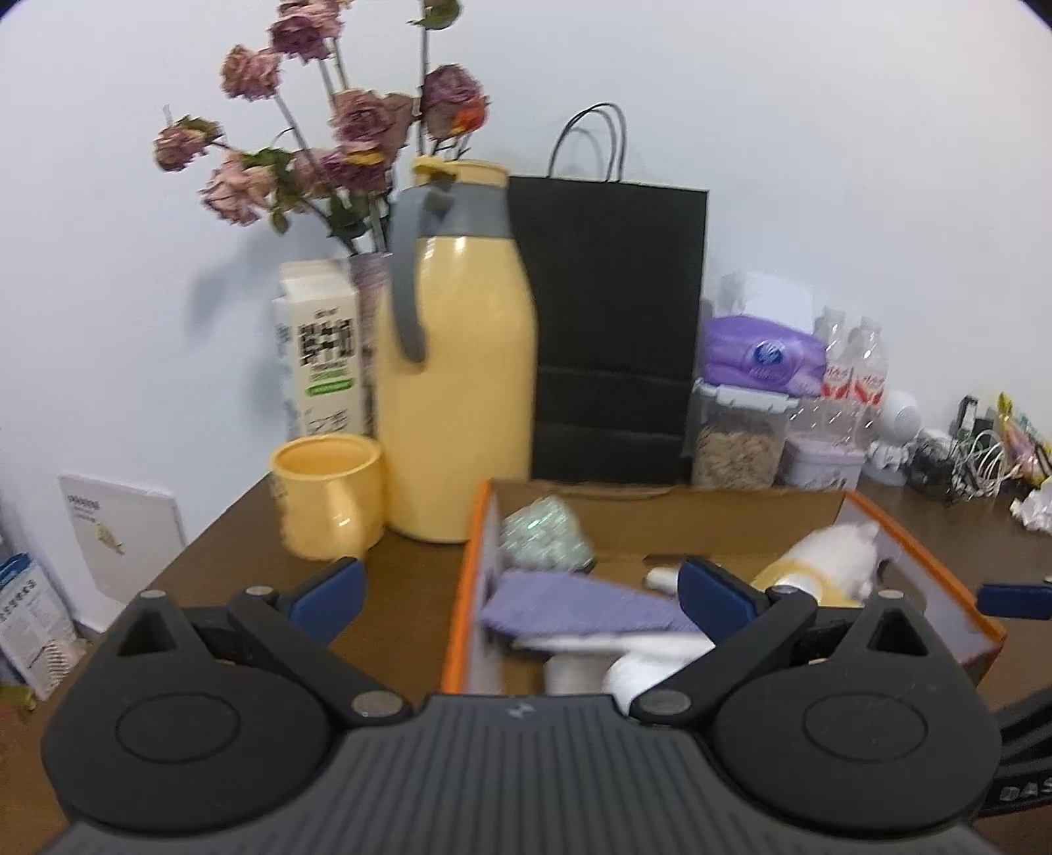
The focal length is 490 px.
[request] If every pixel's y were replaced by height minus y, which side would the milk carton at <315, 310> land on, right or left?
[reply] Left.
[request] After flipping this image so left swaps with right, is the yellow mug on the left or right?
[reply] Right.
